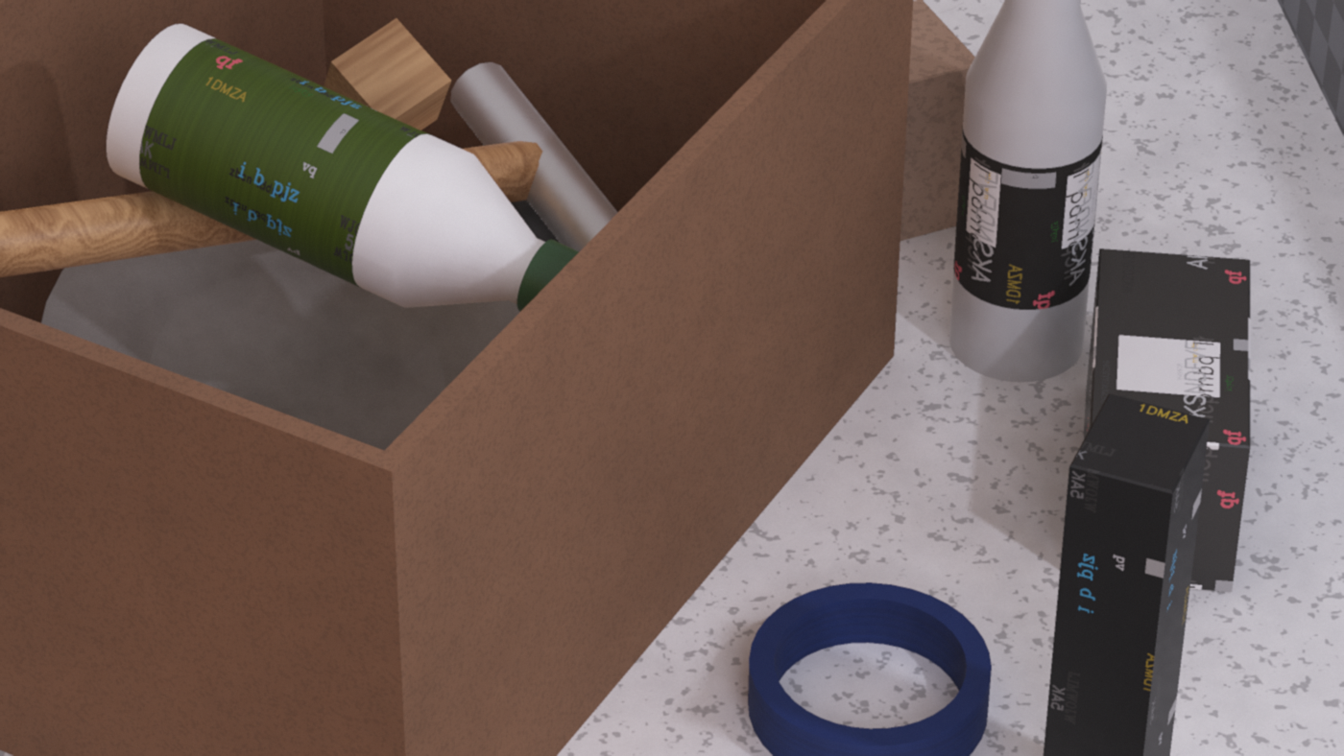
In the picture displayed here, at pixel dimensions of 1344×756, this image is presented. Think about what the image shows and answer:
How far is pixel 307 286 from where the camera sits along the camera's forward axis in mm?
1612

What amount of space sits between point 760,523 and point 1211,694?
206mm

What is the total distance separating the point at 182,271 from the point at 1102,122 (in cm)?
39.3

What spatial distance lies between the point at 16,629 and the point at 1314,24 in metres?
0.75

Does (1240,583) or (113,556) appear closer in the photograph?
(113,556)

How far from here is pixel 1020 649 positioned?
158.3cm

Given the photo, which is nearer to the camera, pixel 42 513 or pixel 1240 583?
pixel 42 513

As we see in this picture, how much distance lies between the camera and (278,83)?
1.50m

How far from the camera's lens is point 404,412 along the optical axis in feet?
5.17

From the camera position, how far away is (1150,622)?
1.40 m

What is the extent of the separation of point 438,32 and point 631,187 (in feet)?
0.37

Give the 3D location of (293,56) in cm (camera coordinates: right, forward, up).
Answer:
(-17.2, 177.1, 14.6)

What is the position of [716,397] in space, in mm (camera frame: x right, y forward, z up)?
(18, 1563, -8)

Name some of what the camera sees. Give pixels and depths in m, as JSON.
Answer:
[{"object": "block", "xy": [392, 77], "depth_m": 1.566}, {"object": "bottle", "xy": [322, 177], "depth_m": 1.473}]

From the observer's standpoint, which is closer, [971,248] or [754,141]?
[754,141]

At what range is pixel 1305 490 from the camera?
1663 mm

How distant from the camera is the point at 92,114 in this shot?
1.64 meters

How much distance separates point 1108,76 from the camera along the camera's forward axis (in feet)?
6.27
